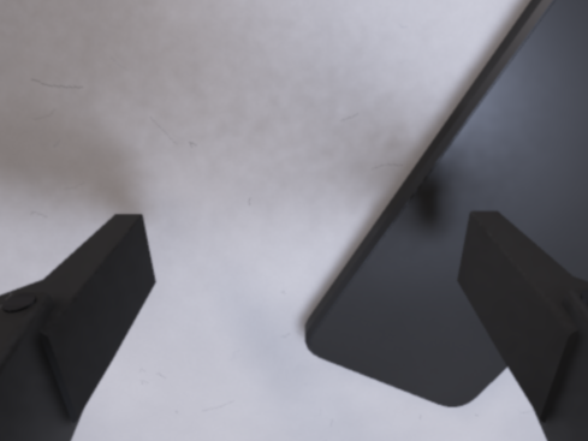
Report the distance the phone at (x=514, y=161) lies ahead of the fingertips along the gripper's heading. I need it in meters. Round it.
0.02 meters

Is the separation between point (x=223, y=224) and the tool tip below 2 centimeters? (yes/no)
no

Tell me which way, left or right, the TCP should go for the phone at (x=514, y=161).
right

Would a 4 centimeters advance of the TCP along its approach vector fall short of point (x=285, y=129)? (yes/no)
no

